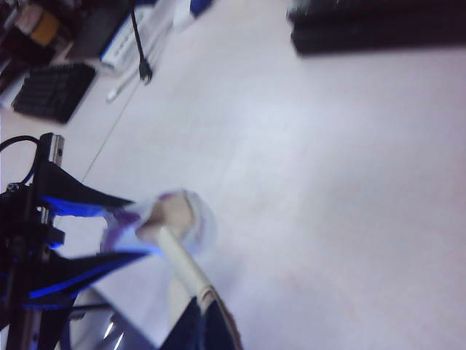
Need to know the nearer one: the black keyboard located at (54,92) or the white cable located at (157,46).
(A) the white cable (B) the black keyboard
(A) the white cable

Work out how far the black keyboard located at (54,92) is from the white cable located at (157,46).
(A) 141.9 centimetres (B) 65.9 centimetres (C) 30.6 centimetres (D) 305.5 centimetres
(C) 30.6 centimetres

